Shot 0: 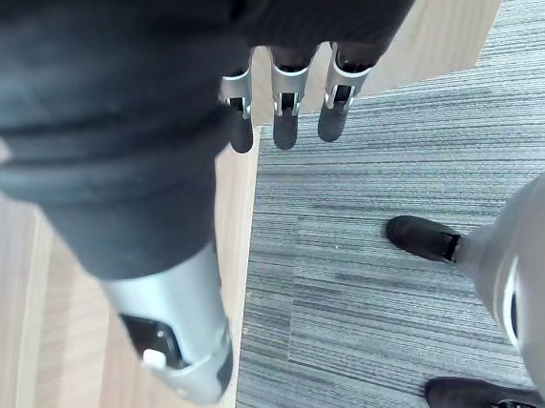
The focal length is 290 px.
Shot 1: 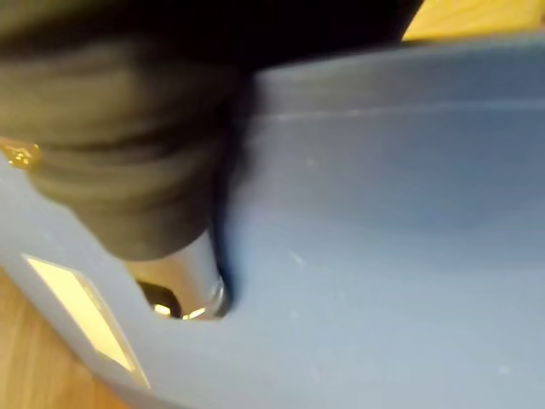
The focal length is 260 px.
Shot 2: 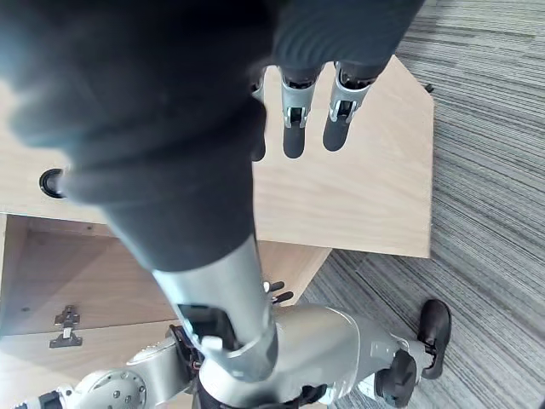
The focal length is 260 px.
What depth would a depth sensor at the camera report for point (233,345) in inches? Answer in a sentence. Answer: From the look of it, point (233,345) is 6.8 inches from the camera.
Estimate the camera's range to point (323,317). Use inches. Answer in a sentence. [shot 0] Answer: From the lens, point (323,317) is about 24.0 inches away.
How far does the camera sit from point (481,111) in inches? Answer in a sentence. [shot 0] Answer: The photo places point (481,111) at a depth of 22.0 inches.
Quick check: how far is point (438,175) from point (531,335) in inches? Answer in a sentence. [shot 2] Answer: The 3D distance between point (438,175) and point (531,335) comes to 15.9 inches.
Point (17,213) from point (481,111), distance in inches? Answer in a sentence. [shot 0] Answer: Measured point to point, point (17,213) and point (481,111) are 28.4 inches apart.
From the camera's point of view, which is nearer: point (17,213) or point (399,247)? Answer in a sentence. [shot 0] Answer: For point (17,213) versus point (399,247), closer to the camera is point (17,213).
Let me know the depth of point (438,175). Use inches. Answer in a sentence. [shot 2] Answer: The camera sees point (438,175) at a depth of 27.6 inches.
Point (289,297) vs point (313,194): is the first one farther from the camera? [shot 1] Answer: Yes.
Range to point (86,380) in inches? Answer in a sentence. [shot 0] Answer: The camera is separated from point (86,380) by 25.9 inches.
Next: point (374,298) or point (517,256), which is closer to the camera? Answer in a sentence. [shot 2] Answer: Checking point (374,298) against point (517,256), the one with less depth is point (517,256).
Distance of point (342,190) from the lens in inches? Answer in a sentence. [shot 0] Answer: Point (342,190) appears at a camera distance of 24.7 inches.
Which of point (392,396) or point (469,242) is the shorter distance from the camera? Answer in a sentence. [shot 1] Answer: Of point (392,396) and point (469,242), the lower depth value goes to point (469,242).
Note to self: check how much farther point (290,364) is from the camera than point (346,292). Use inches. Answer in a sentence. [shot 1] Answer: From the viewpoint, point (290,364) is farther than point (346,292) by approximately 1.1 inches.
